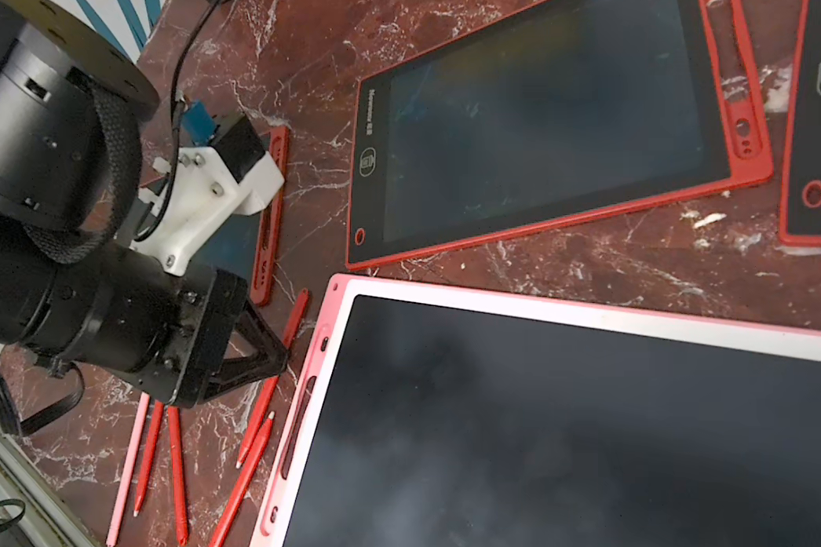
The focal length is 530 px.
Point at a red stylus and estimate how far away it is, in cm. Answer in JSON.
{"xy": [264, 432], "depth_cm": 34.0}
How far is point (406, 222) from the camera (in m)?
0.328
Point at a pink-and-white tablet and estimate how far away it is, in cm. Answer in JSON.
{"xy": [531, 455], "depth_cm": 24.6}
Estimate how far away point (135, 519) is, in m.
0.387
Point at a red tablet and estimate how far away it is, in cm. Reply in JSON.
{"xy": [589, 109], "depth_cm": 28.4}
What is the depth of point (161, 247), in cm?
27.4
